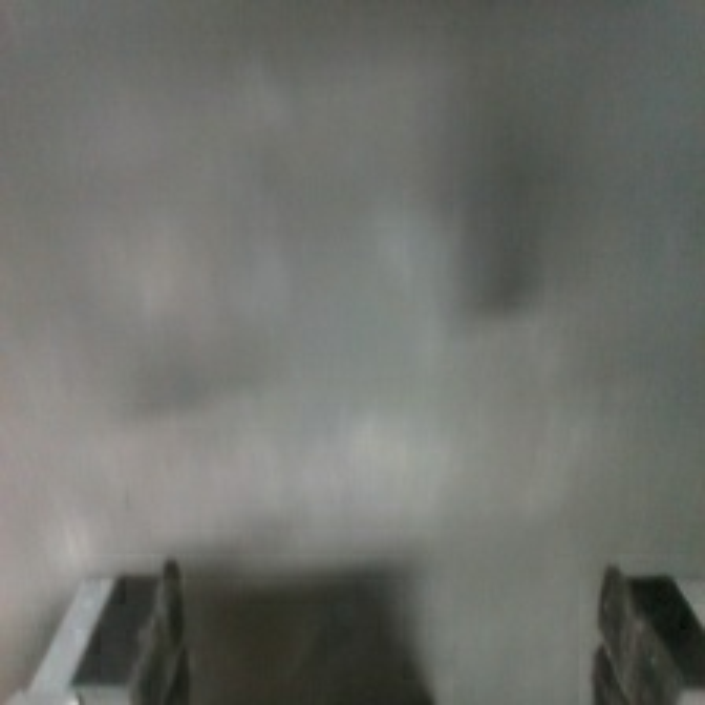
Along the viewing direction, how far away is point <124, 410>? About 3.7 inches
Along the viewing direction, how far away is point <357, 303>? About 3.8 inches
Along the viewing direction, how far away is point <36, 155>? About 3.2 inches
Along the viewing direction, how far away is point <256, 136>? About 3.3 inches
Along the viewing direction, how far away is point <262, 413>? About 3.9 inches
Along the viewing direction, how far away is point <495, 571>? About 4.7 inches
